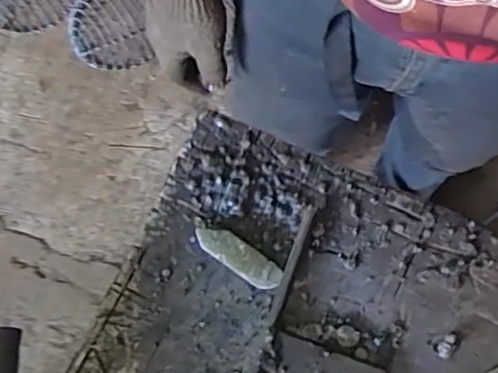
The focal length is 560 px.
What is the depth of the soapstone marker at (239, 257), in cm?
22.6
